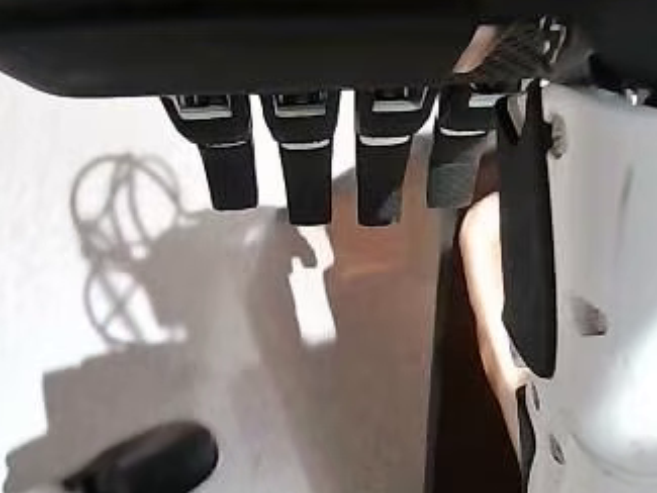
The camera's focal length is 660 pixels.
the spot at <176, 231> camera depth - 555 mm.
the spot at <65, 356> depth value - 516 mm.
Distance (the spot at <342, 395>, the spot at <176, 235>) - 195 mm.
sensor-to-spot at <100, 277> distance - 534 mm.
